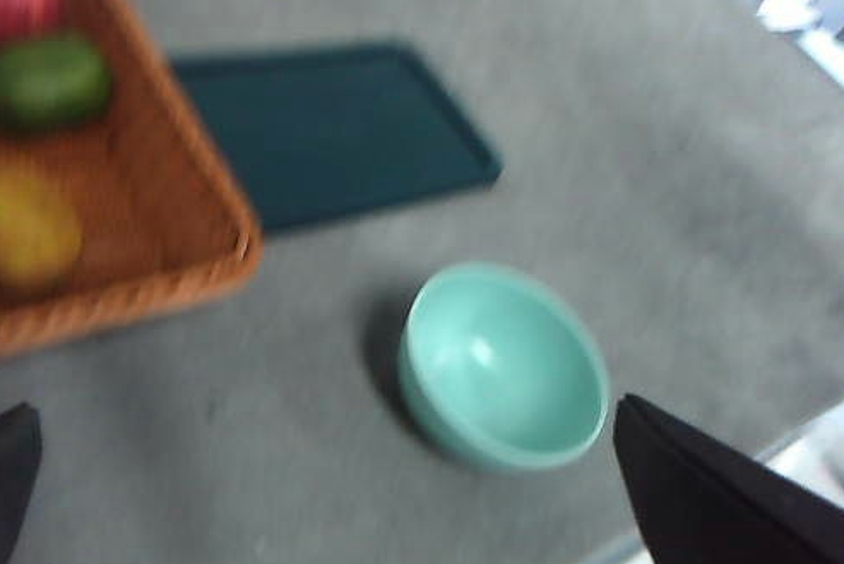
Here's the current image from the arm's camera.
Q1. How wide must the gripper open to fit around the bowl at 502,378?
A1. 12.1 centimeters

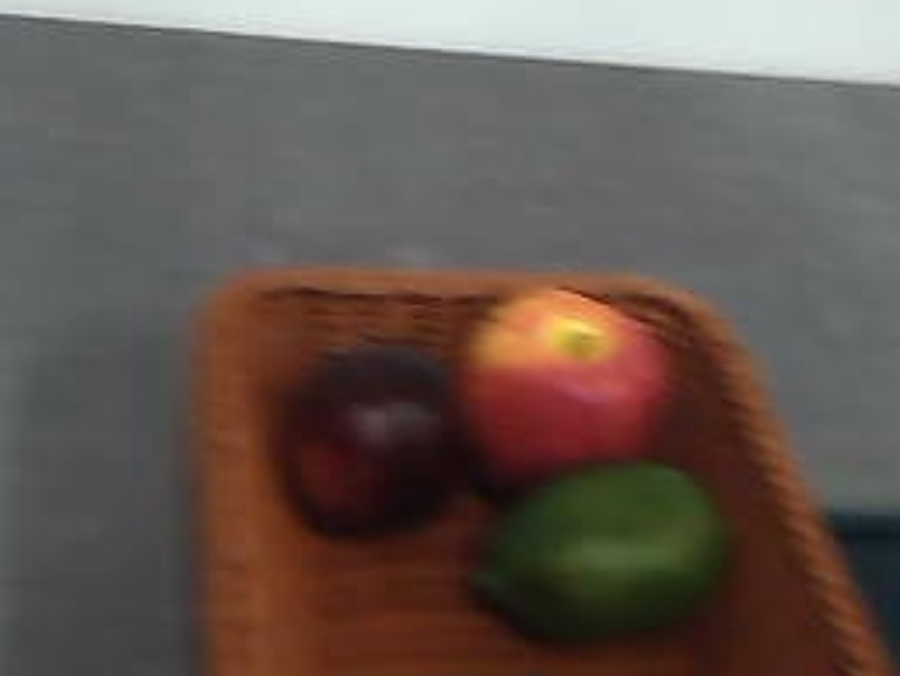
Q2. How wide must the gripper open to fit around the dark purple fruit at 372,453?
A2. 5.7 centimeters

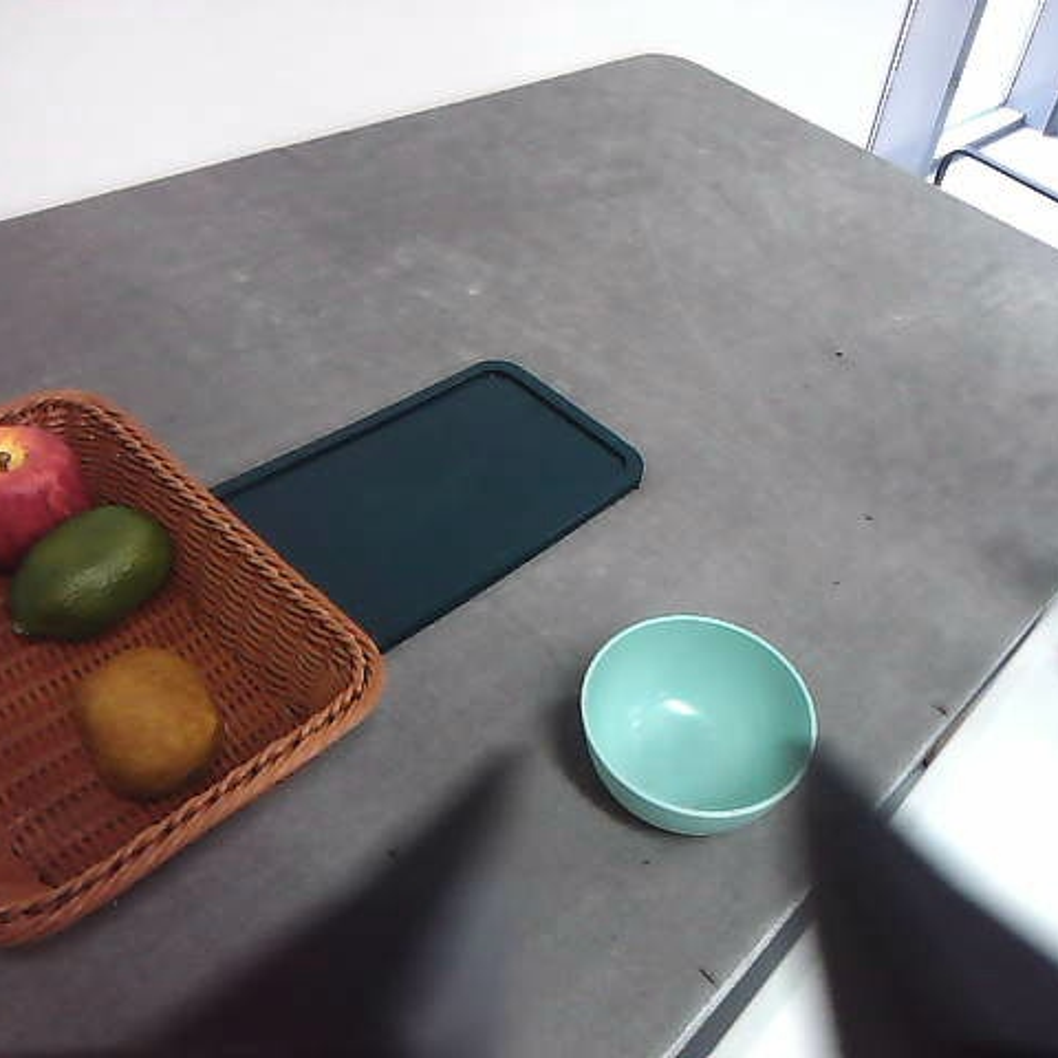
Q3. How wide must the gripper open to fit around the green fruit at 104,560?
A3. 5.5 centimeters

